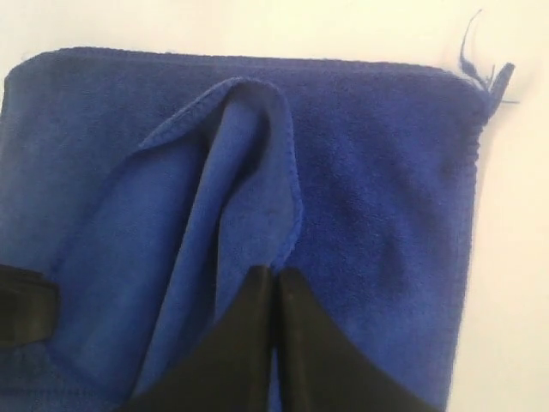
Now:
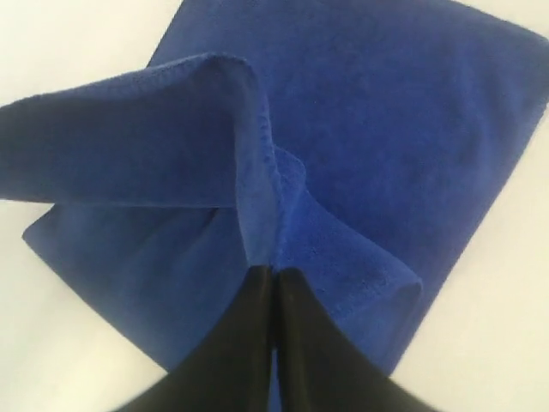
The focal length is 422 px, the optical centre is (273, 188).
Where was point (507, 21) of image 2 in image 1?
[380, 63]
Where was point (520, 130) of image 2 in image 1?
[451, 213]
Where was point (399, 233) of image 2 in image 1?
out of view
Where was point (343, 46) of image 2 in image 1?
[183, 163]
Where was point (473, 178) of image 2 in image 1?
[410, 306]
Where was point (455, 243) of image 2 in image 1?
out of view
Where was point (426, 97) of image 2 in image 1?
[307, 201]
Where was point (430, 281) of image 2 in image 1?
out of view
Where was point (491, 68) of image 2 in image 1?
[379, 133]
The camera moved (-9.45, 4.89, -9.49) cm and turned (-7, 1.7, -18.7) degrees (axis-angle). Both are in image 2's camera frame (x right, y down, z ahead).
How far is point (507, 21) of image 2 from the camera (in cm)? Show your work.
Same point in image 1: (380, 63)
Lens distortion: small
Corrected for the turn = (380, 63) rotated by (7, -1.7, 18.7) degrees = (415, 48)
Shift in x = 415 - 507 = -92 px
Pixels from centre = 415 - 273 = 142 px
Depth = (focal length * move right - pixels from centre * move ahead) / shift = (422 * (-9.45) - 142 * (-9.49)) / (-92) = (-3987.9 - (-1347.58)) / (-92) = -2640.32 / (-92) = 28.7 cm
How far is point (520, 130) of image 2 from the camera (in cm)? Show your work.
Same point in image 1: (451, 213)
Lens distortion: small
Corrected for the turn = (451, 213) rotated by (7, -1.7, 18.7) degrees = (427, 215)
Shift in x = 427 - 520 = -93 px
Pixels from centre = 427 - 273 = 154 px
Depth = (focal length * move right - pixels from centre * move ahead) / shift = (422 * (-9.45) - 154 * (-9.49)) / (-93) = (-3987.9 - (-1461.46)) / (-93) = -2526.44 / (-93) = 27.2 cm
